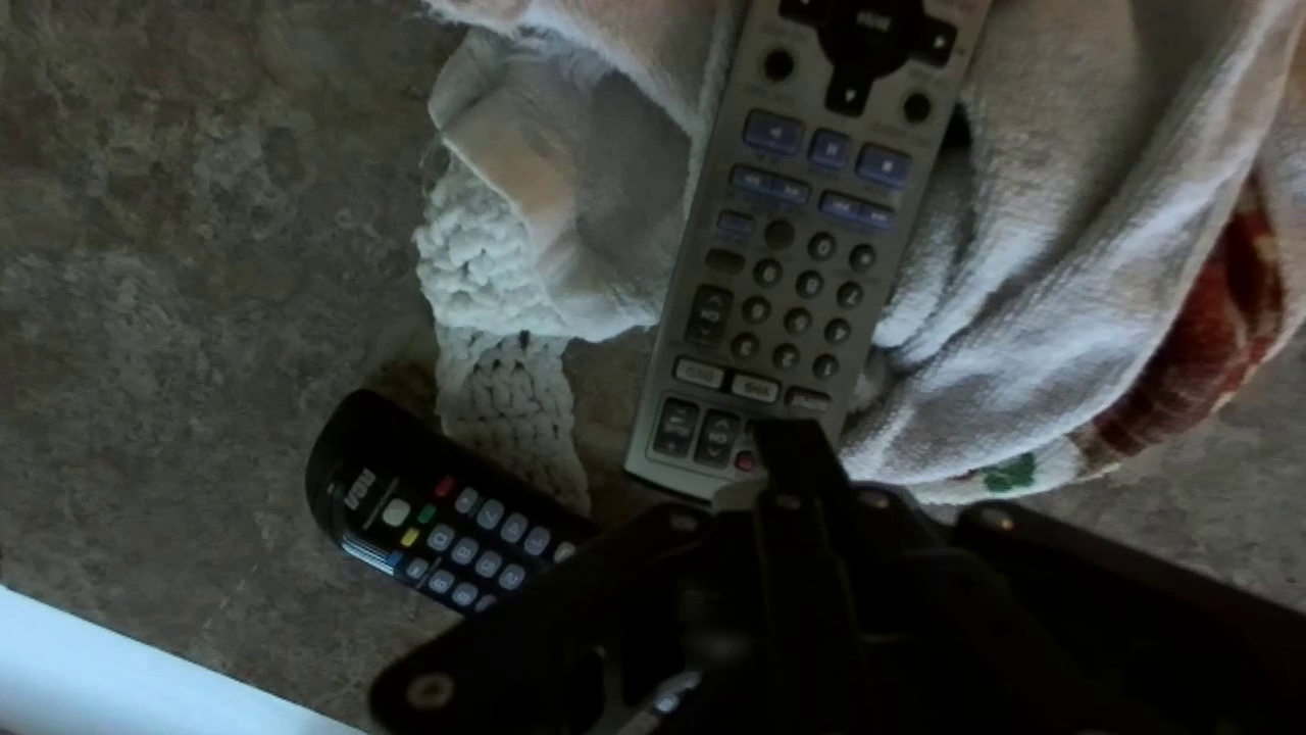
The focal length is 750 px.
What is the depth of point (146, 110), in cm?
21.5
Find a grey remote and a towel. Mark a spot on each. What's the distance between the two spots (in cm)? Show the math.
Grey remote: pixel (801, 235), depth ~ 16.7 cm
Towel: pixel (1061, 256), depth ~ 17.4 cm
Difference across the image ~ 6.2 cm
Depth difference = 17.4 - 16.7 = 0.7 cm
Total distance = sqrt(difference across the image**2 + depth difference**2) = sqrt(6.2**2 + 0.7**2) = 6.2 cm
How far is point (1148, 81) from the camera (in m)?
0.16
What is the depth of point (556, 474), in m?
0.25
